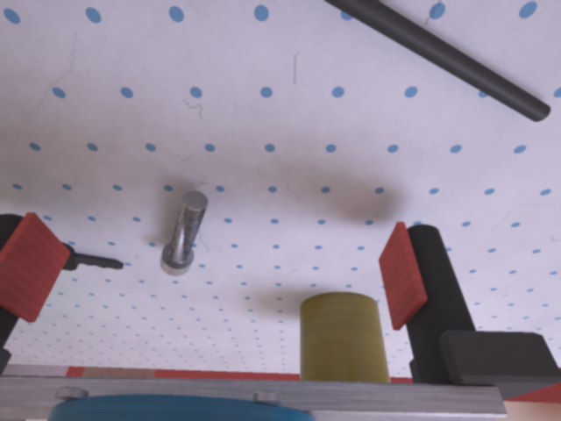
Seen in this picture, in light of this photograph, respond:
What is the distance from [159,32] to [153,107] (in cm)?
1.9

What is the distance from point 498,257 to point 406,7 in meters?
0.111

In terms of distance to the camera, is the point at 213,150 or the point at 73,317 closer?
the point at 213,150

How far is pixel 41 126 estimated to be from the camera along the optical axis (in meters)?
0.087

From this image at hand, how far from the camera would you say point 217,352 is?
254 mm

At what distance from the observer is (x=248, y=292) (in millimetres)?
165

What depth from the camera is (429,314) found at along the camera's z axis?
80 mm

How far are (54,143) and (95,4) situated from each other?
0.149 ft

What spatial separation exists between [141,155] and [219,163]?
0.023 meters

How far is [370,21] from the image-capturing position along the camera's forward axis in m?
0.060

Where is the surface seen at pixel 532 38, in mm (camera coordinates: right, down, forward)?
(52, -35, 65)

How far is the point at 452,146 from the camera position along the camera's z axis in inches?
3.45

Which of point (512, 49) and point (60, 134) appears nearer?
point (512, 49)

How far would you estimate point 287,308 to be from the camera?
18.0 cm

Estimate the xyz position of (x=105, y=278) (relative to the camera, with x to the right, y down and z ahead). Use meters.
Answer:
(-0.087, 0.034, 0.158)

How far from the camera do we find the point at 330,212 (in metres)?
0.112

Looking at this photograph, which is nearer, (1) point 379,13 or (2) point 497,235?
(1) point 379,13
